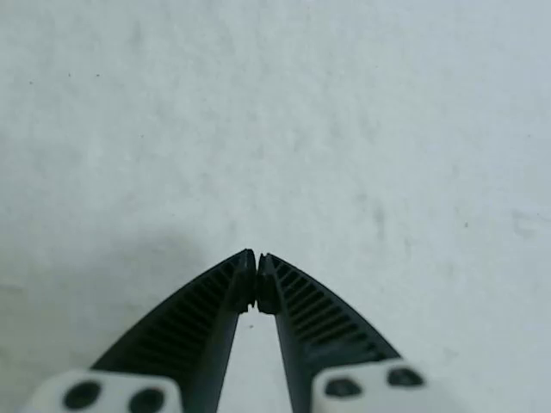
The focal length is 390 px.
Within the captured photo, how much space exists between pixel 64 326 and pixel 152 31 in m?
0.131

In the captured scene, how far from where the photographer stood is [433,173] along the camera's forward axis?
210 millimetres

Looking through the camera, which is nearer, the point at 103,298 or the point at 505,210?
the point at 103,298

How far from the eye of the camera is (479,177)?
0.720ft

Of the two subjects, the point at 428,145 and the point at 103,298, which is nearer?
the point at 103,298

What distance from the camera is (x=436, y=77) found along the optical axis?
0.223 metres

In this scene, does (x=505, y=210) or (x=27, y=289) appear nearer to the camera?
(x=27, y=289)

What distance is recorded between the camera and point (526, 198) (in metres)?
0.227

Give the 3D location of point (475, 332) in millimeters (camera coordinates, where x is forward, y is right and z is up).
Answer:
(201, 97, -65)

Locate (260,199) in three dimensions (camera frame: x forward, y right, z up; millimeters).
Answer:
(179, -12, 4)

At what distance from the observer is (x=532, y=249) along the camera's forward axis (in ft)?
0.732

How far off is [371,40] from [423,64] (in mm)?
34

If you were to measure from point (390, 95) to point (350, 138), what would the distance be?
0.119ft

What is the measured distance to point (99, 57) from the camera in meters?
0.170

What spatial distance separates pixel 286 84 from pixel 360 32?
5.6 centimetres

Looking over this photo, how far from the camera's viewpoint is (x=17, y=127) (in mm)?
154

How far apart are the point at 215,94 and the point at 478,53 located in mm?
164

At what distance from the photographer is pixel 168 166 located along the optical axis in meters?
0.168

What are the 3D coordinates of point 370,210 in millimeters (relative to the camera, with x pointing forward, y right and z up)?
(195, 42, -2)

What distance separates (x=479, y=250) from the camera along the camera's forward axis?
211mm

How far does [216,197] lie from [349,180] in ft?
0.220
